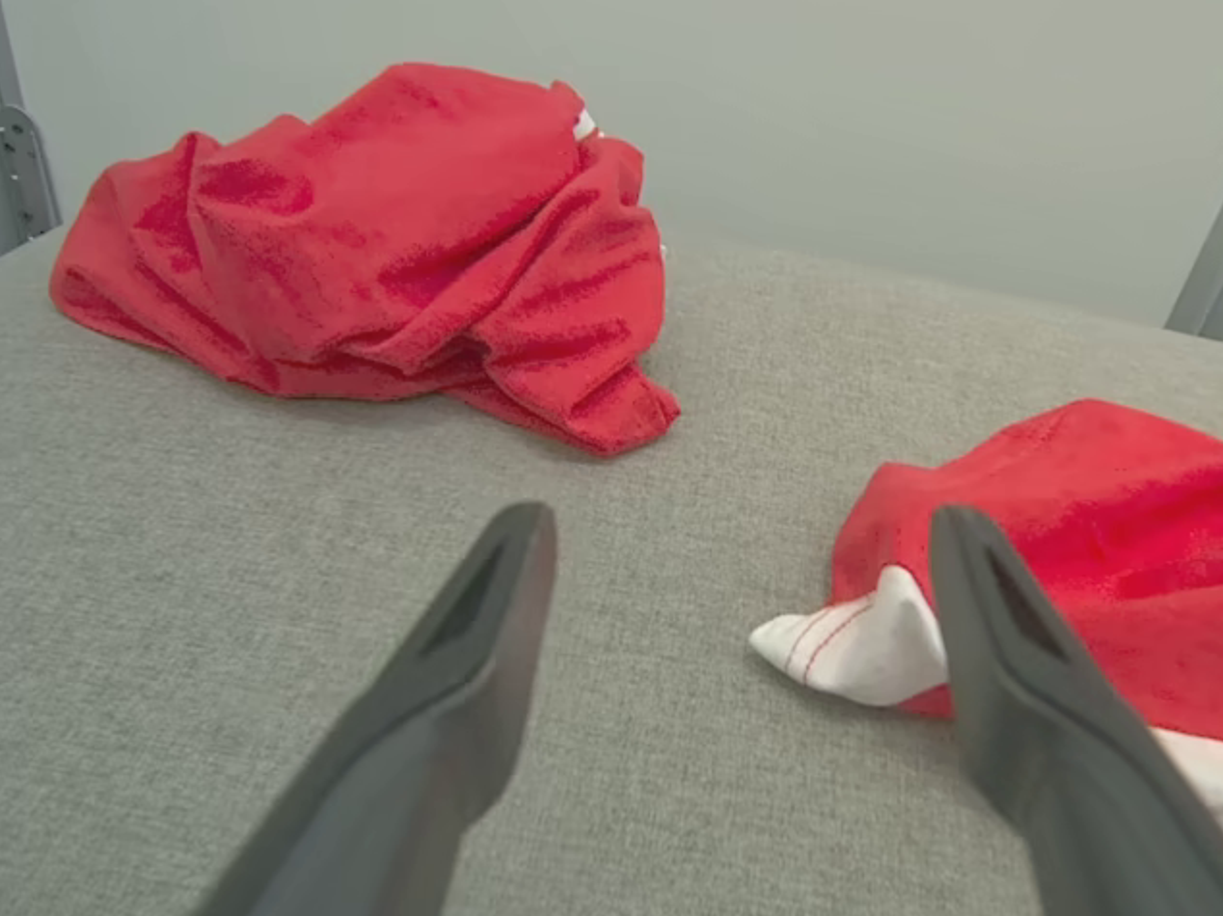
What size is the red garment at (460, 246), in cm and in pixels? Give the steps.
Physical size ≈ 19.4 cm
Opposite edges: (99, 181), (663, 283)
Size in the image = √((663 − 99)² + (283 − 181)²) = 573 px
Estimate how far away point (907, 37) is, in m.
0.660
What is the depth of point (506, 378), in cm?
27.6
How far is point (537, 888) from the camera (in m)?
0.182
